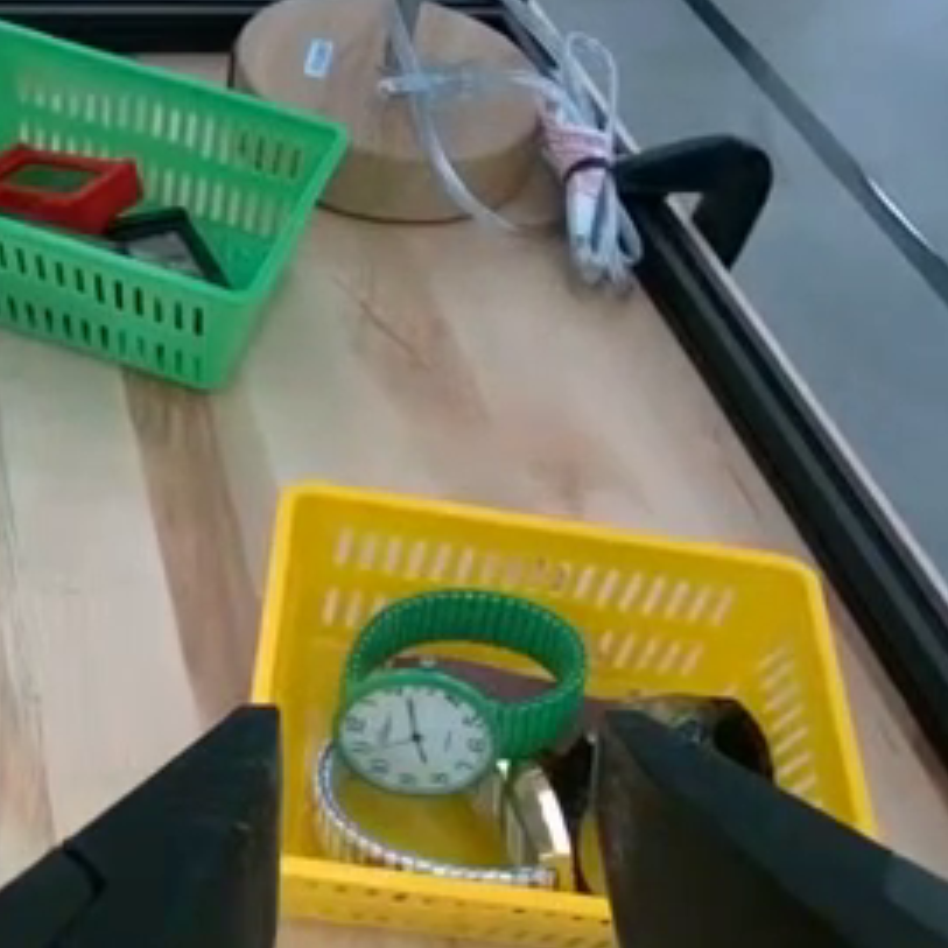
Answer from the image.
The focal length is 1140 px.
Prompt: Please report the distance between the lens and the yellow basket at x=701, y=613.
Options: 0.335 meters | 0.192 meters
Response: 0.335 meters

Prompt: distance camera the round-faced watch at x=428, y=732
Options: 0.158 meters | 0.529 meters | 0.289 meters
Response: 0.289 meters

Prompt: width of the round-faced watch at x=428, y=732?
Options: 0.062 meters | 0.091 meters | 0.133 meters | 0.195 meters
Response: 0.062 meters

